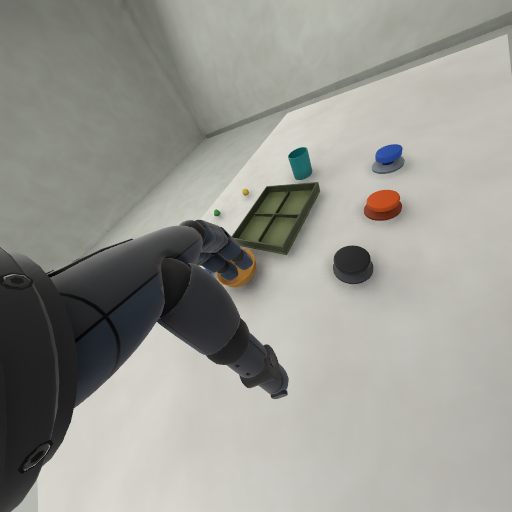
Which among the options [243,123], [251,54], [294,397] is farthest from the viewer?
[243,123]

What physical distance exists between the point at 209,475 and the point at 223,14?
18.359 feet

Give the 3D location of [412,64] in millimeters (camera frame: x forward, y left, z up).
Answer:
(2559, -2208, 2702)

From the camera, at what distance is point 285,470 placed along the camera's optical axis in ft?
0.845

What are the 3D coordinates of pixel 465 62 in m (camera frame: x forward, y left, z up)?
(0.656, -0.757, 0.700)

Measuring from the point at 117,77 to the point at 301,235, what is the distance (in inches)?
240.79

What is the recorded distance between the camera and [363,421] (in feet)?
0.830

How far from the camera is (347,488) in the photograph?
22.6 centimetres

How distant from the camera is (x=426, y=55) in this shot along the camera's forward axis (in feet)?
8.260

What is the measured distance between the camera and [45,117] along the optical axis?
335.1 cm

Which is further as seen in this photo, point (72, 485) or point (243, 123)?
point (243, 123)

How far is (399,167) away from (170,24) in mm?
6060

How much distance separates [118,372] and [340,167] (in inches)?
36.17

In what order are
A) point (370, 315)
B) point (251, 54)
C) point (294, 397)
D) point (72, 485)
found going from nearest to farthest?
point (294, 397) → point (370, 315) → point (72, 485) → point (251, 54)

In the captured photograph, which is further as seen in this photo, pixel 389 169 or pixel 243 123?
pixel 243 123

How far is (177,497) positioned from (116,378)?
1.080 feet

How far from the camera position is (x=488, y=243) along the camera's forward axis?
310mm

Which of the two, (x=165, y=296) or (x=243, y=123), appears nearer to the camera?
(x=165, y=296)

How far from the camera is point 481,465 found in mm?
197

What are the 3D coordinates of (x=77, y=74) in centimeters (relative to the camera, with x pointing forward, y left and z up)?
(355.6, 350.1, 355.9)

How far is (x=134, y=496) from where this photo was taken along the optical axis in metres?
0.318

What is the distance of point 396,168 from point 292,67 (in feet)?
14.455

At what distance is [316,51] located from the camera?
3.082 meters
